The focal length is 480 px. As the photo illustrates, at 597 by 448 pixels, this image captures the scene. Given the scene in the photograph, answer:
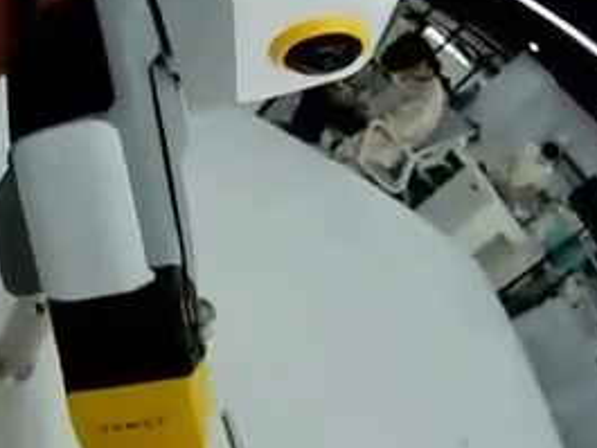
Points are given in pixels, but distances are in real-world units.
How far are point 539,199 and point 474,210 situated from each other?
1.63 m

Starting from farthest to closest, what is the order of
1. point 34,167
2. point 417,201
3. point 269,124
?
point 417,201 → point 269,124 → point 34,167

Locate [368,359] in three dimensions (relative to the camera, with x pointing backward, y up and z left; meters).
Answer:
(-0.439, -0.124, -0.069)

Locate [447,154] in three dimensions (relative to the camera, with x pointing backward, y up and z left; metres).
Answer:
(-3.784, 0.615, -1.227)

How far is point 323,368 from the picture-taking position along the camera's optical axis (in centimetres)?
37.4

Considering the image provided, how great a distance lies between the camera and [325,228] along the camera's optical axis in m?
0.57

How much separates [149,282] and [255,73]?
0.08m

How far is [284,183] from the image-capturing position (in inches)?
22.96

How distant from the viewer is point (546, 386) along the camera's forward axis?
3.233ft

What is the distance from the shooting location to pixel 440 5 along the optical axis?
5395 mm

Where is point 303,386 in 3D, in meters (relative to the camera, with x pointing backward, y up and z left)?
(-0.340, -0.119, -0.006)

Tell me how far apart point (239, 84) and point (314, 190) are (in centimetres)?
49.8

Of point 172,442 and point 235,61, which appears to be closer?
point 172,442

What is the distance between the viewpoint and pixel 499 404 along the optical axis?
65.2 cm

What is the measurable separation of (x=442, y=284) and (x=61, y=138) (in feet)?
2.55

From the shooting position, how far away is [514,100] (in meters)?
5.39

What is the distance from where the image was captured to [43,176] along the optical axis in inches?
2.78

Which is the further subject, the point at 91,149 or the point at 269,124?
the point at 269,124

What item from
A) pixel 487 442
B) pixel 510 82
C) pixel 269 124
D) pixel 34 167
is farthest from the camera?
pixel 510 82

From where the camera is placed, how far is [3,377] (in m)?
0.18

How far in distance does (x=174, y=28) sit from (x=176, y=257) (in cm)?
5.7

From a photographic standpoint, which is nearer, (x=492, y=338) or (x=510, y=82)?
(x=492, y=338)

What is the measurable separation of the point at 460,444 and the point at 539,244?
3879 mm
